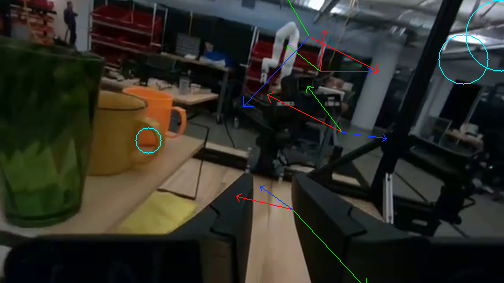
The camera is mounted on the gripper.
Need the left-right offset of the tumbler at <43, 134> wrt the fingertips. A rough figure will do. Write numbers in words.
left eighteen centimetres
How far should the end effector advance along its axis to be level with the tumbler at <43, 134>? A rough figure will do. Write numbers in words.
ten centimetres
